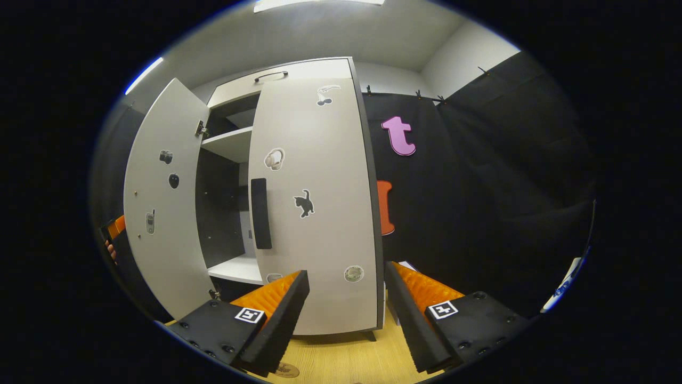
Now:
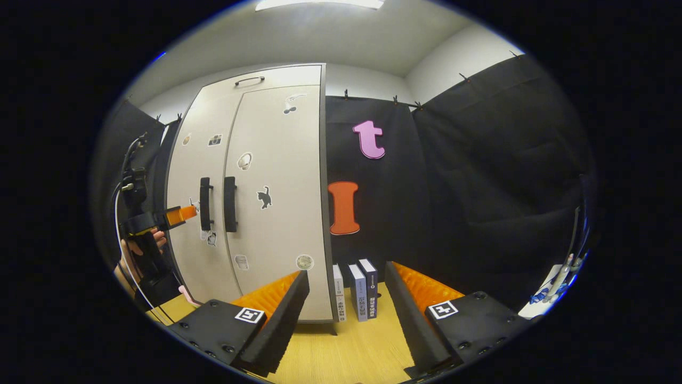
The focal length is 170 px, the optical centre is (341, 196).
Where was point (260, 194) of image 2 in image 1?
[298, 199]
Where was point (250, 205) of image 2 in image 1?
[286, 213]
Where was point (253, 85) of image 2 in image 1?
[277, 80]
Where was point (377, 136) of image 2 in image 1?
[406, 132]
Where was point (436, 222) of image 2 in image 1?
[470, 220]
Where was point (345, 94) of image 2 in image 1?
[367, 90]
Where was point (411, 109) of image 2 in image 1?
[435, 103]
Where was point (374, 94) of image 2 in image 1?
[395, 89]
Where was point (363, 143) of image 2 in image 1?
[393, 140]
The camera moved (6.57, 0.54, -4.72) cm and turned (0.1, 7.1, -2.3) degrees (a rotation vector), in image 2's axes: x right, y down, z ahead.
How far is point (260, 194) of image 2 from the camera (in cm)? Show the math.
In image 1: (298, 199)
Lens distortion: too large to triangulate
Estimated depth ≈ 37.4 cm
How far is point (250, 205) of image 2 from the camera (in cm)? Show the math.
In image 1: (286, 213)
Lens distortion: too large to triangulate
Estimated depth ≈ 36.8 cm
